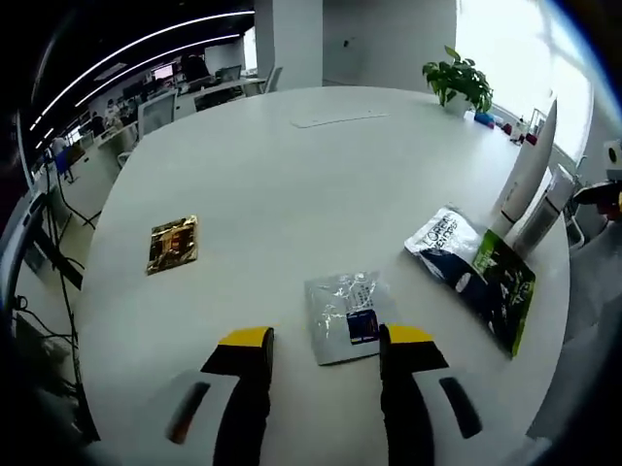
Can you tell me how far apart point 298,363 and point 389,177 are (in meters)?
0.243

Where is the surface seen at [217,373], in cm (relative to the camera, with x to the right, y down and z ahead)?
(-3.9, 5.5, 6.0)

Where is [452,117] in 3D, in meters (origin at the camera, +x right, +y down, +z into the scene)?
(0.589, -0.494, 0.634)

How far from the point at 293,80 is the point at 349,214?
9.296ft

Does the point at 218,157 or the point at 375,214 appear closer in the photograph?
the point at 375,214

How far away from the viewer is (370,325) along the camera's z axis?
0.430ft

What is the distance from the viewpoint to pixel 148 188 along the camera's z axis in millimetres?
263

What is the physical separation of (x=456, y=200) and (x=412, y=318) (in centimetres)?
18.9

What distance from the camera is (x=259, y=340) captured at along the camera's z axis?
8.9cm

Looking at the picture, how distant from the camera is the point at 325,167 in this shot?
10.73 inches

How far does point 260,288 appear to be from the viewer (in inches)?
5.99

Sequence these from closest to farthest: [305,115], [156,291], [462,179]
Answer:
[156,291]
[462,179]
[305,115]

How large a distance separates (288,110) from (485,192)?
52.1 centimetres

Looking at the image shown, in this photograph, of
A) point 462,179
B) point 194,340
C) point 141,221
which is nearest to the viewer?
point 194,340

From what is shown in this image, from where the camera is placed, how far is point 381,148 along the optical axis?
1.065 ft

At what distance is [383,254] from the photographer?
173mm

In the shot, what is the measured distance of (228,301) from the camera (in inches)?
5.65

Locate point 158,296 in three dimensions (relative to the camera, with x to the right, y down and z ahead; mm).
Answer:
(-141, 57, 140)

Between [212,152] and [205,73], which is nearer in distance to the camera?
[212,152]

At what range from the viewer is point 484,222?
201 mm

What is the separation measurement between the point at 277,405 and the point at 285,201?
192 mm

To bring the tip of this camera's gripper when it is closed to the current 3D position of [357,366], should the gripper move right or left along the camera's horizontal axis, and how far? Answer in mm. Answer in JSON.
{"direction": "right", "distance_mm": 30}

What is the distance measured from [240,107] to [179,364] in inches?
29.28

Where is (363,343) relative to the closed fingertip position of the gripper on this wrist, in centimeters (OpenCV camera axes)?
(3.6, 2.4, -0.2)

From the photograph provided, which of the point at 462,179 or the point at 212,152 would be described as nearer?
the point at 462,179

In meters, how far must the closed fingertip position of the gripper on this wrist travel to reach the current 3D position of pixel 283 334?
0.027

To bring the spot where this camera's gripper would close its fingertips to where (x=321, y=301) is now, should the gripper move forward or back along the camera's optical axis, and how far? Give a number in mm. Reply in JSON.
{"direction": "forward", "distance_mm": 21}
